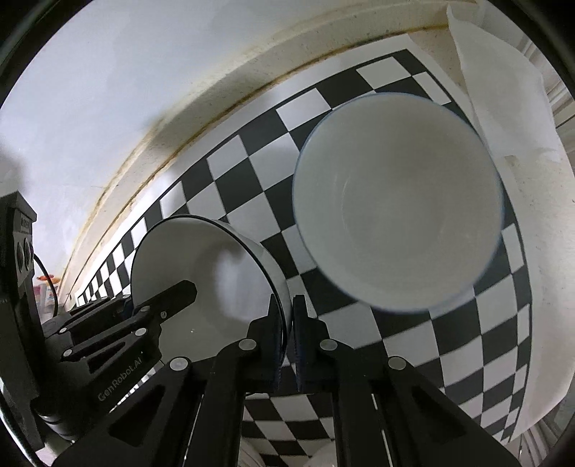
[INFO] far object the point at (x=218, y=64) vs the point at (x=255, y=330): the point at (x=218, y=64)
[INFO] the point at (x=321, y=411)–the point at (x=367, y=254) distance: 16.9 centimeters
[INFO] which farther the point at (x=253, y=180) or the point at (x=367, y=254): the point at (x=253, y=180)
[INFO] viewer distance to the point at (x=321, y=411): 17.8 centimeters
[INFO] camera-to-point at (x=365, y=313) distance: 16.1 centimeters
